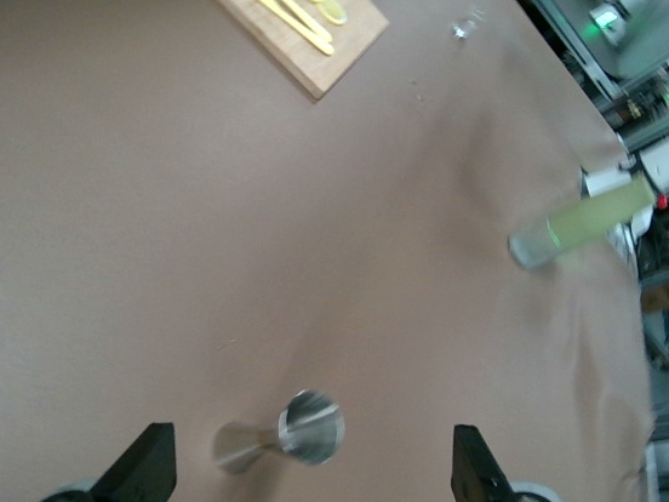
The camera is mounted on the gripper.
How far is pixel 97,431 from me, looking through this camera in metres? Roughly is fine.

The depth is 0.34 metres.

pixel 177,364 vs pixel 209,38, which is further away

Pixel 209,38 is deeper.

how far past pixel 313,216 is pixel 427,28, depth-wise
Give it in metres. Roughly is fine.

Estimated 0.46 metres.

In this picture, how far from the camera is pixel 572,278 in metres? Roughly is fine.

About 0.95 metres.

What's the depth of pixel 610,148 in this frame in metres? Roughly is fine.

I'd say 1.60 metres.

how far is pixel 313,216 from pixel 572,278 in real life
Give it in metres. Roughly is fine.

Roughly 0.65 metres in a straight line.

